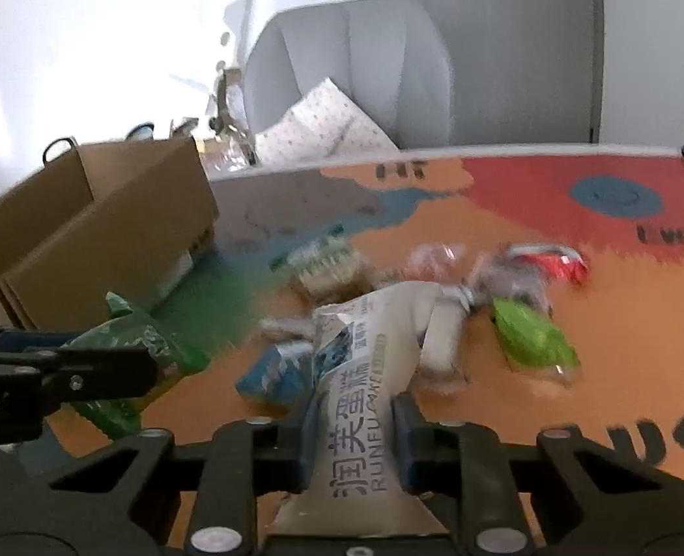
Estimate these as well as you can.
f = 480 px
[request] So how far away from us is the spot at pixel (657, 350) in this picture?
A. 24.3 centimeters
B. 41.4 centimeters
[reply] A
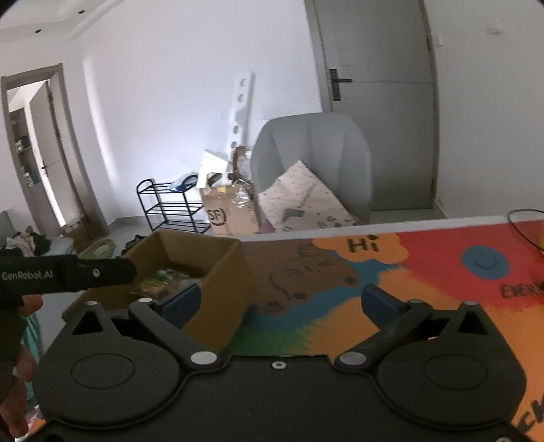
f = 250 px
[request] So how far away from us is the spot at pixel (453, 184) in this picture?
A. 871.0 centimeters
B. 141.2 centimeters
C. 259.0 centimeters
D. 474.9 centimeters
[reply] B
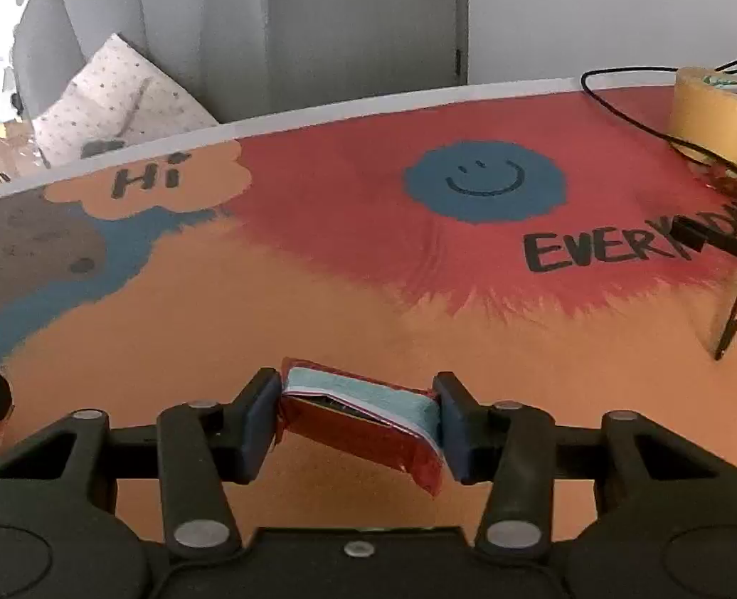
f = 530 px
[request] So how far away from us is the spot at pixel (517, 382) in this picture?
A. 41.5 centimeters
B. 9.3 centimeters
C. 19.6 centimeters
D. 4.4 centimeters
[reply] C
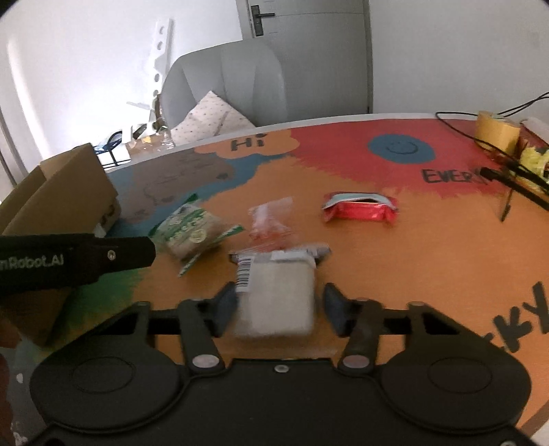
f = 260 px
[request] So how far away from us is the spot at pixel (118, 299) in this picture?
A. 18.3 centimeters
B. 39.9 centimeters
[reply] A
